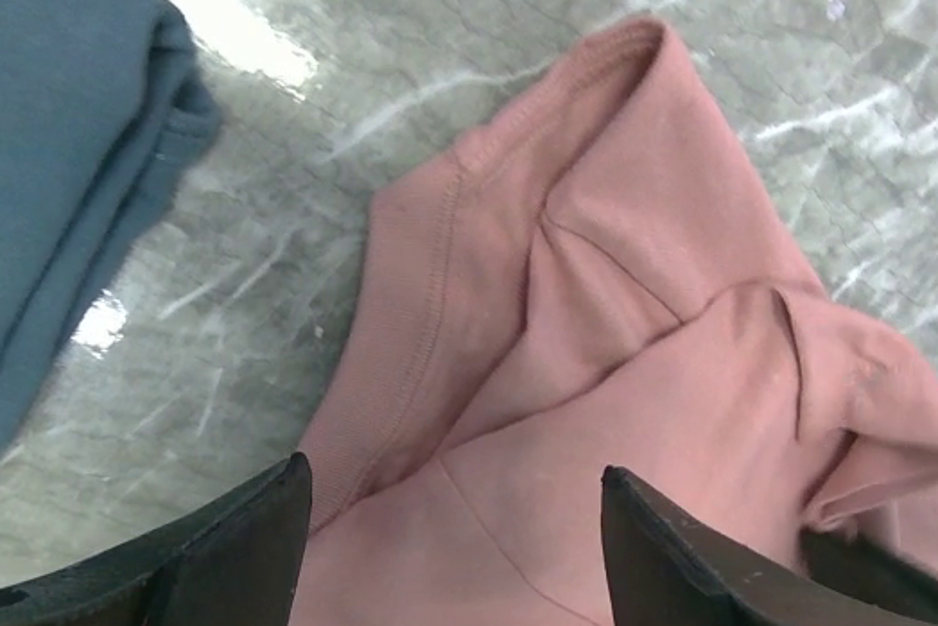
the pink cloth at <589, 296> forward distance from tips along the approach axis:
0.073 m.
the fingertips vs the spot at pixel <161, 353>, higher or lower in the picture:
Lower.
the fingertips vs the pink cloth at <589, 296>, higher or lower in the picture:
Lower.
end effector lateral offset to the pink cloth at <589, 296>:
0.036 m to the right.
